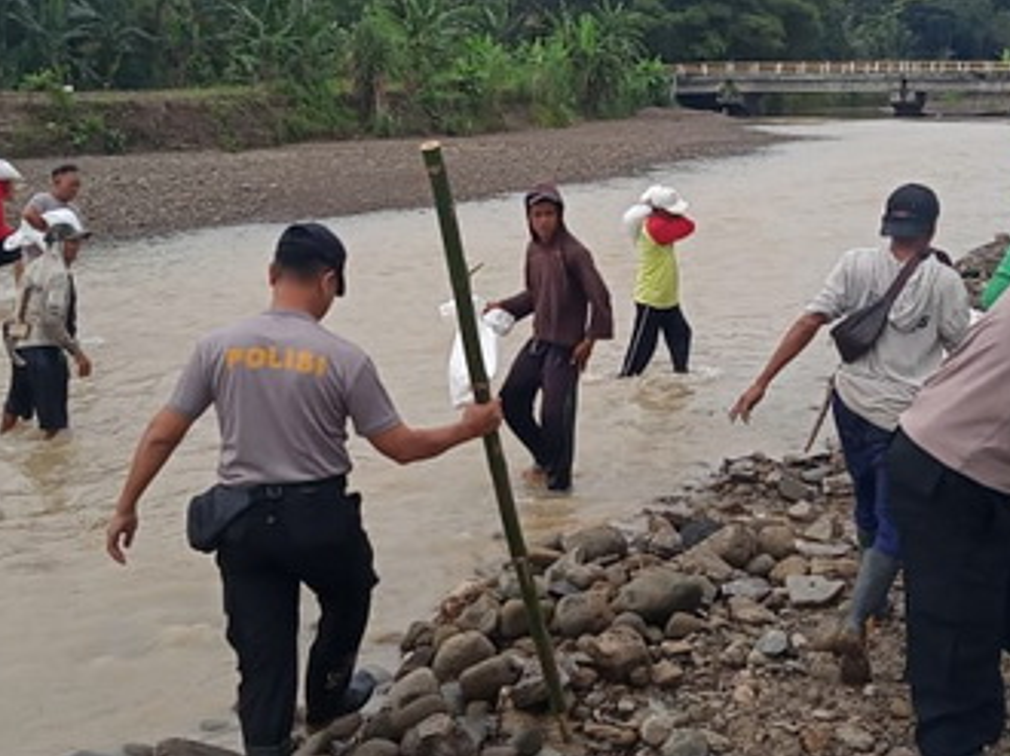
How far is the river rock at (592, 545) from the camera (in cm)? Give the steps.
Opposite edges: (565, 548), (626, 538)
Real size ≈ 26.4 cm
Size in pixels = √((626 - 565)² + (548 - 538)²) = 62 px
Focal length ≈ 1450 px
Distance from the camera = focal length × real size / size in pixels = 1450 × 26.4 / 62 = 617.4 cm
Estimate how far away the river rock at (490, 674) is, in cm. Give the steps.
Opposite edges: (462, 702), (513, 654)
Real size ≈ 23.2 cm
Size in pixels = √((513 - 462)² + (702 - 654)²) = 70 px
Distance from the camera = focal length × real size / size in pixels = 1450 × 23.2 / 70 = 480.6 cm
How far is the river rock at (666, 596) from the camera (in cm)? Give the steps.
Opposite edges: (617, 595), (706, 595)
Real size ≈ 32.7 cm
Size in pixels = 706 - 617 = 89 px
Distance from the camera = focal length × real size / size in pixels = 1450 × 32.7 / 89 = 532.8 cm
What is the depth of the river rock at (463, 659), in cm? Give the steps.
Opposite edges: (433, 672), (487, 636)
Real size ≈ 22.6 cm
Size in pixels = √((487 - 433)² + (672 - 636)²) = 65 px
Distance from the camera = focal length × real size / size in pixels = 1450 × 22.6 / 65 = 504.2 cm
